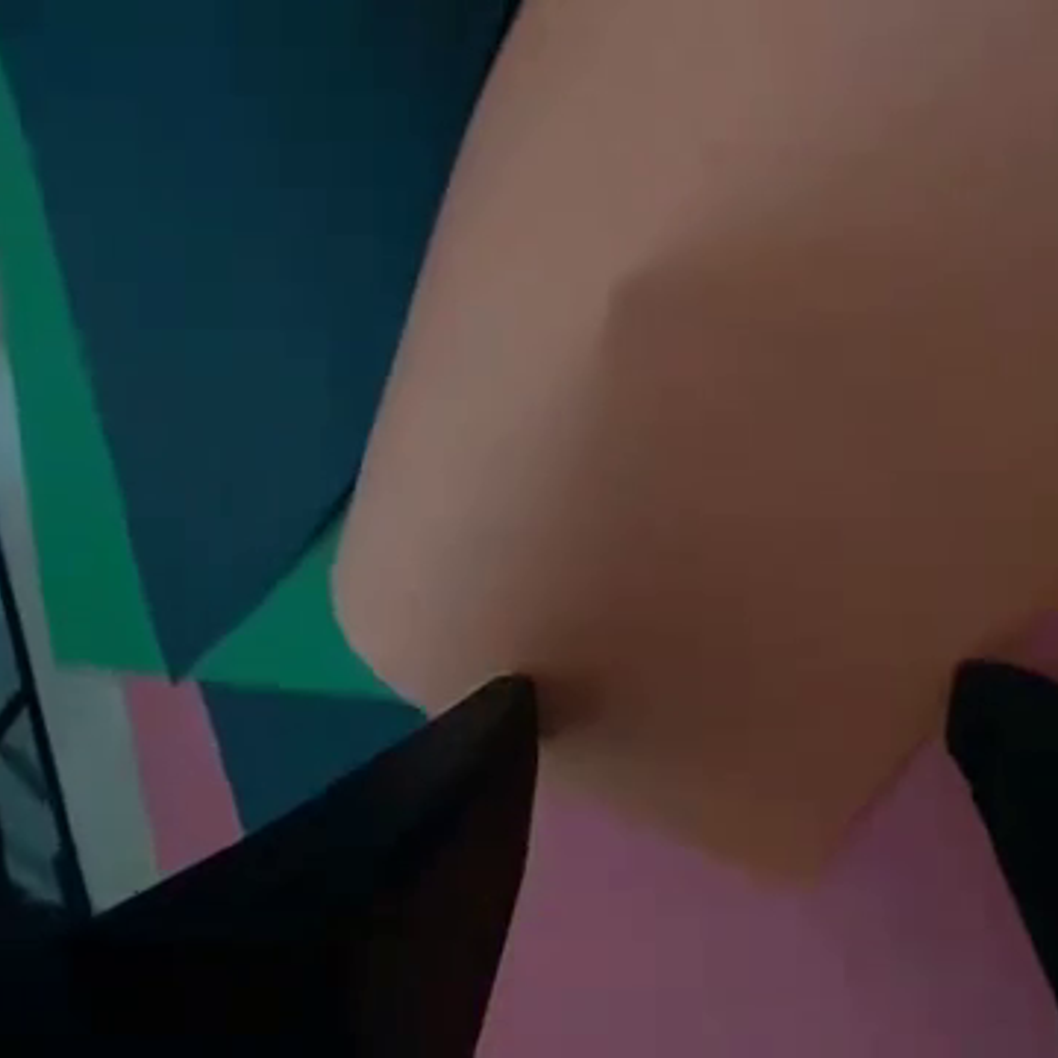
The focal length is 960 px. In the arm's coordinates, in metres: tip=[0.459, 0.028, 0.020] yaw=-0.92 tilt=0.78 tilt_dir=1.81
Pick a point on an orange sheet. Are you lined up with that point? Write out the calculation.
Orange sheet: pixel (900, 265)
Spot straight below the gripper: (797, 683)
Offset right in the picture ≈ 0.017 m
Offset up in the picture ≈ 0.046 m
Picture right, in the arm's axes = (cos(yaw), sin(yaw)) = (cos(-0.92), sin(-0.92)) = (0.606, -0.796)
Picture up, in the arm's axes = (-sin(yaw), cos(yaw)) = (0.796, 0.606)
Move = offset right × picture right + offset up × picture up = 0.017 × (0.606, -0.796) + 0.046 × (0.796, 0.606) = (0.047, 0.014) m
Target = tip + move = (0.459, 0.028) + (0.047, 0.014) = (0.506, 0.042) m
Distance to move = √(0.047² + 0.014²) = 0.049 m
Lined up (within 0.02 m)? 0.049 ≥ 0.02, so no
